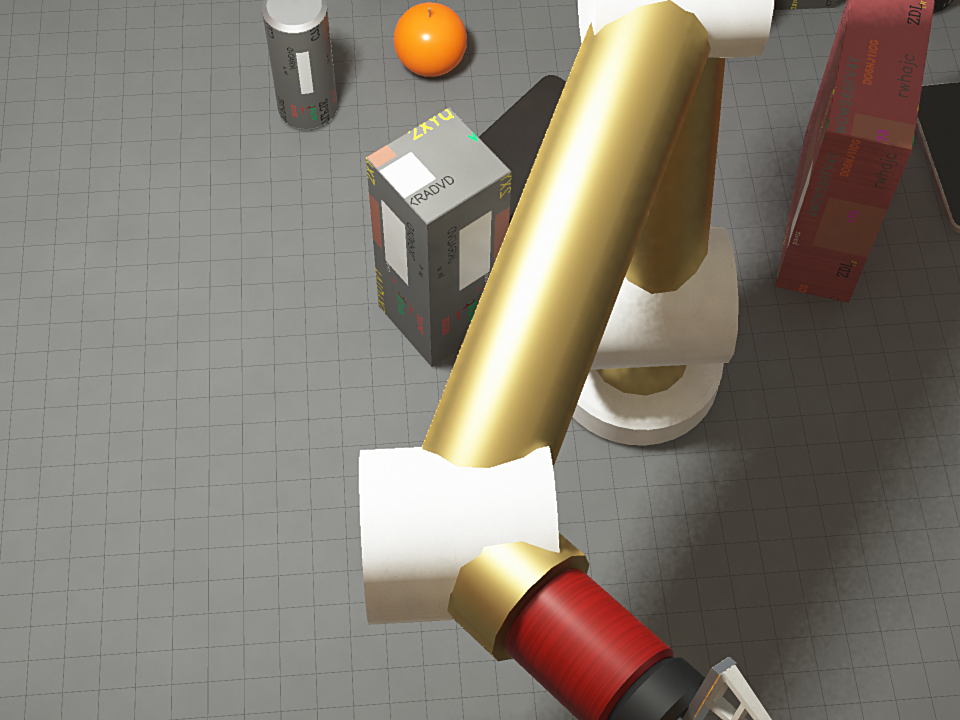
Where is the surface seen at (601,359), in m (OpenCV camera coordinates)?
(0.088, 0.000, 1.128)

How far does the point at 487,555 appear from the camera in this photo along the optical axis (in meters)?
0.869

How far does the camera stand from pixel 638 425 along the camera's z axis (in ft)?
3.924

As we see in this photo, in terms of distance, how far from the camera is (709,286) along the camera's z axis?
1108 mm

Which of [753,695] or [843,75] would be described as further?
[843,75]

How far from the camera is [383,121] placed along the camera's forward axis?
54.35 inches

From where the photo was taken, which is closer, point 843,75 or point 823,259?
point 843,75

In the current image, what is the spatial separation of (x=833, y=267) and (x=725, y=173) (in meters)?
0.152

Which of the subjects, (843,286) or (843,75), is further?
(843,286)

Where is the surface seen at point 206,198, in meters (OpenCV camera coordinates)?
(-0.235, -0.139, 1.337)

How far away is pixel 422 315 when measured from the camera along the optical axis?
120.2cm

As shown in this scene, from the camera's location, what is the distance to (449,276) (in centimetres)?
116.0

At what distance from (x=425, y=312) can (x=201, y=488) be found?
0.221 metres

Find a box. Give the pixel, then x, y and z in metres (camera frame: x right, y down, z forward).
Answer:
(855, 144), at (0.271, -0.155, 1.121)

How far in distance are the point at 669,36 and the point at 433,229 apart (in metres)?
0.229

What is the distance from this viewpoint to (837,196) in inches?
46.33

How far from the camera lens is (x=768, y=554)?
3.872ft

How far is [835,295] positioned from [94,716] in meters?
0.671
